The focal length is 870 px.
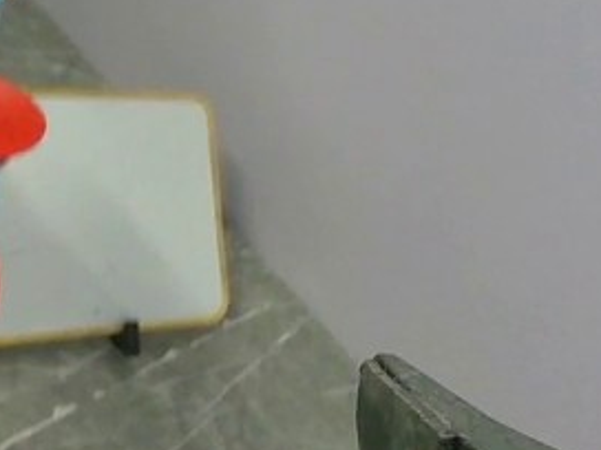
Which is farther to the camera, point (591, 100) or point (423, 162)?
point (423, 162)

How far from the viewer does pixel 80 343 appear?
2.439 ft

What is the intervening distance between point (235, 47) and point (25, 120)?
0.447m

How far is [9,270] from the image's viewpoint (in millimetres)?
692

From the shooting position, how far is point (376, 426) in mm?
140

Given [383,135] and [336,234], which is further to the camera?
[336,234]

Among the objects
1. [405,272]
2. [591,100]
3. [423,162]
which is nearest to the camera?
[591,100]

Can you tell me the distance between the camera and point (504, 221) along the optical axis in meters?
0.705

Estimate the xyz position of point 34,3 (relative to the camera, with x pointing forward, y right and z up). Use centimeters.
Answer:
(102.6, -32.1, 26.8)

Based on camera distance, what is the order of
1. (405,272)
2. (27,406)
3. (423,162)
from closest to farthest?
(27,406), (423,162), (405,272)

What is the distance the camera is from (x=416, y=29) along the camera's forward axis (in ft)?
2.307

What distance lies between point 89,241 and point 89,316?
65mm

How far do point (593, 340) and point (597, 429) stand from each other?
7.7 centimetres

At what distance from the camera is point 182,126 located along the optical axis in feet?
2.604

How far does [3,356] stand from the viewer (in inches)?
27.66

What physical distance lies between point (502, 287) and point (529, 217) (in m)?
0.068

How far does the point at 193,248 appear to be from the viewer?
788mm

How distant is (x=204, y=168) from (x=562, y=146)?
0.313m

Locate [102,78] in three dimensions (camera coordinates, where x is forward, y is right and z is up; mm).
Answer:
(985, -228, 168)

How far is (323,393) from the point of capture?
81.9 cm

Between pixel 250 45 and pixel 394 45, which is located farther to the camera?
pixel 250 45

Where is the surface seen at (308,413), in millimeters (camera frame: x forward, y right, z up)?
(797, 6, -173)

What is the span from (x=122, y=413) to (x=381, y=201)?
11.42 inches
